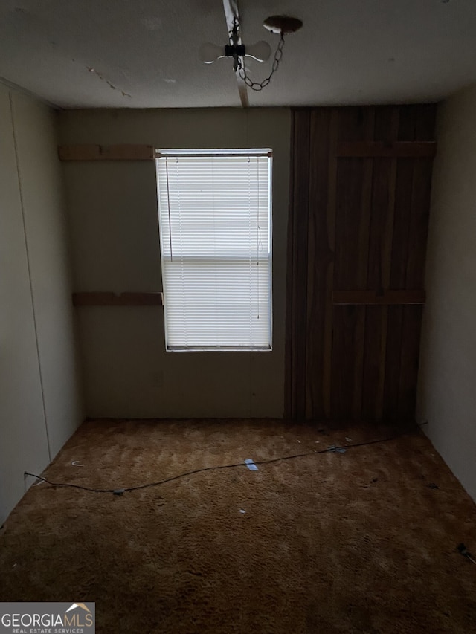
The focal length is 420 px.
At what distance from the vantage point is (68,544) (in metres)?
2.21

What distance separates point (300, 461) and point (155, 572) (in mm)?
1271

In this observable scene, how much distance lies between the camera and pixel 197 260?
3334mm

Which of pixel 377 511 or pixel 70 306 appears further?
pixel 70 306

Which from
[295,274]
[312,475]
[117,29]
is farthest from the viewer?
[295,274]

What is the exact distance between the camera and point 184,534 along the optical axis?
7.43ft

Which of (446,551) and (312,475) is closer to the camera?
(446,551)

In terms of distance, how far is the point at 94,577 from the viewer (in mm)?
1989

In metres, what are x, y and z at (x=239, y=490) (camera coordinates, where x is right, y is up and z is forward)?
(0.01, -1.10, 2.63)

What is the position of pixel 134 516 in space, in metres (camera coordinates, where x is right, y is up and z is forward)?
(-0.60, -1.15, 2.41)

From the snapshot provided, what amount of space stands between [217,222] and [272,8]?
5.78 feet

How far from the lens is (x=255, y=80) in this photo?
2.48m

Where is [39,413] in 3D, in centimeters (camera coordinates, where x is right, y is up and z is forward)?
(-133, -65, 281)

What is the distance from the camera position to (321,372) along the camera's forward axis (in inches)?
136

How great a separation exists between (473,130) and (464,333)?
1243 millimetres

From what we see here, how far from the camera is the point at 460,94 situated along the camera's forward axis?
8.77 ft

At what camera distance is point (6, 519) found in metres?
2.38

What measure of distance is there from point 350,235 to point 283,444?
1686 mm

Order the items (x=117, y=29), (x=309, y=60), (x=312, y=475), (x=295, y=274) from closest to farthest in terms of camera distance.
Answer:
(x=117, y=29), (x=309, y=60), (x=312, y=475), (x=295, y=274)

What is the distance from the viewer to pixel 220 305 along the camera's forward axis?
3418mm

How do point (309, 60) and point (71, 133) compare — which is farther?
point (71, 133)

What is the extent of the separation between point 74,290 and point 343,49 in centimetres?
254

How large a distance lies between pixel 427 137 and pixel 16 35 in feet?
8.74
